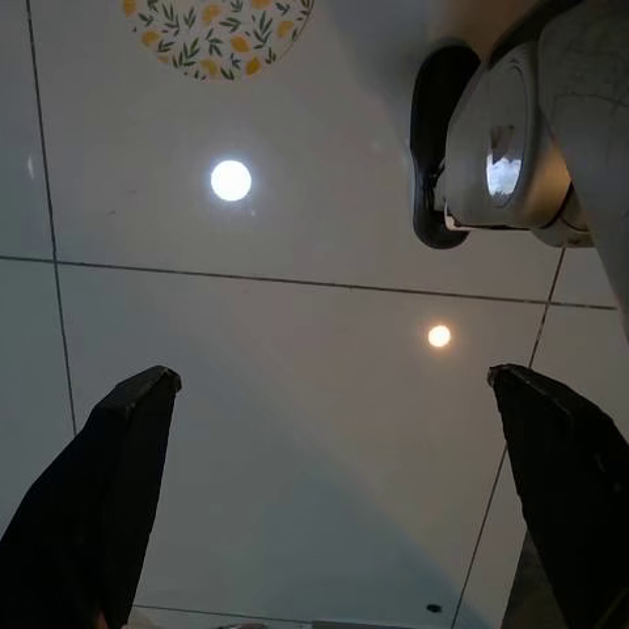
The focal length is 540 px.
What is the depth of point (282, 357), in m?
0.67
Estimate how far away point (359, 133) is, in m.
0.57
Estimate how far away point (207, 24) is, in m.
0.53
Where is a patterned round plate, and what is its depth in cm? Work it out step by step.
Pixel: (224, 39)
Opposite edges: (140, 40), (295, 40)
Size in the image = 295 − 140 = 155 px
Actual size ≈ 15.7 cm
Distance from the camera = focal length × actual size / size in the image = 540 × 15.7 / 155 = 54.7 cm
